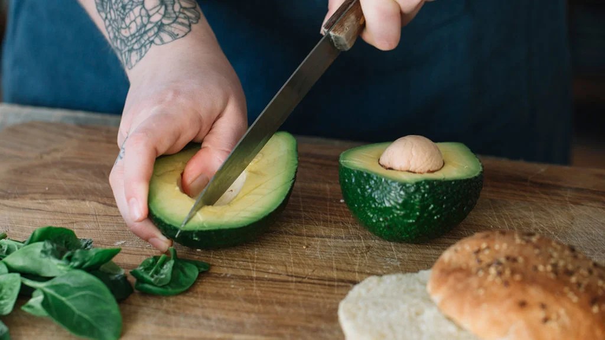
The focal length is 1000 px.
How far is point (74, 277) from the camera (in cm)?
47.1
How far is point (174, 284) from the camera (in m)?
0.499
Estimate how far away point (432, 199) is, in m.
0.519
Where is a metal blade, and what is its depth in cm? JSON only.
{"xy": [268, 123], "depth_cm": 55.0}
